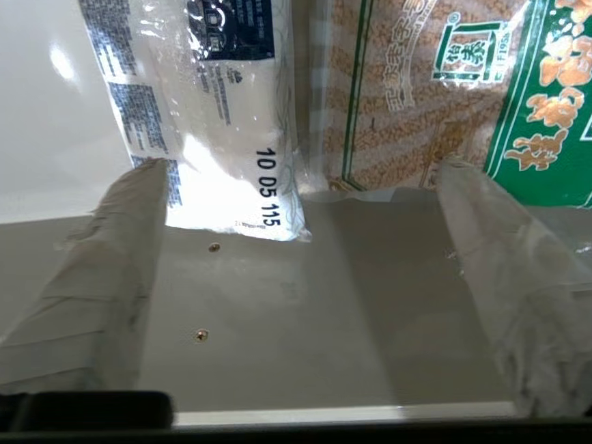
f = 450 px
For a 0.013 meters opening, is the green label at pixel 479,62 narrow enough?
no
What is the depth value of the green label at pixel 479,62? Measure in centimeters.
19.8
